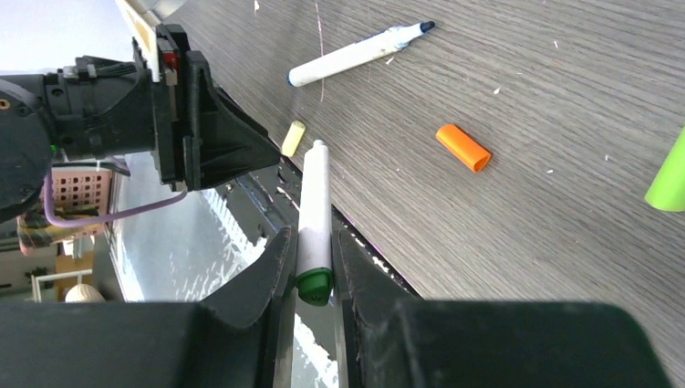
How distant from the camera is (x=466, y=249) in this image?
0.227m

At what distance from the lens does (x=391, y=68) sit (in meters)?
0.259

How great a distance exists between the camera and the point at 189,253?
53.4 cm

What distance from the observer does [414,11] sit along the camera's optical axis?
0.796 feet

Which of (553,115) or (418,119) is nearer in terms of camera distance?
(553,115)

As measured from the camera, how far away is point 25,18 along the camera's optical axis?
562 mm

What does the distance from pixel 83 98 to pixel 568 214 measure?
27.5 cm

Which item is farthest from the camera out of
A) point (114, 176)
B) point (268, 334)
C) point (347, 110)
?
point (114, 176)

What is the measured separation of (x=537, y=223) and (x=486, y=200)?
2.8 cm

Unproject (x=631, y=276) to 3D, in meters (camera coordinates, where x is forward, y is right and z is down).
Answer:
(0.171, 0.121, 0.034)

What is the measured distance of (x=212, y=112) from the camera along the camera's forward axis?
0.271 metres

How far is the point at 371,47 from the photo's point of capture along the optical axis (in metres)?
0.253

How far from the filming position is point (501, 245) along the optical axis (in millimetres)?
212

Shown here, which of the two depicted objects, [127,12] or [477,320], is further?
[127,12]

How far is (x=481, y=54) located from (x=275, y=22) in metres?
0.211

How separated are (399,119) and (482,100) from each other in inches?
2.23

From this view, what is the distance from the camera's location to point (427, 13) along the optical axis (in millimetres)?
236

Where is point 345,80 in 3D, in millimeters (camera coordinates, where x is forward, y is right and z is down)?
(292, 2, -84)

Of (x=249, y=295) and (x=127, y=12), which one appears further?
(x=127, y=12)

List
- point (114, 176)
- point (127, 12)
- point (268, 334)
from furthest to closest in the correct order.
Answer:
1. point (114, 176)
2. point (127, 12)
3. point (268, 334)

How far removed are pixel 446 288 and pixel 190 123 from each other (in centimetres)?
19.5

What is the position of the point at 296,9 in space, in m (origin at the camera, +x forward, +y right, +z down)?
(0.329, -0.039, -0.156)

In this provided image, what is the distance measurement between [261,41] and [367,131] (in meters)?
0.169
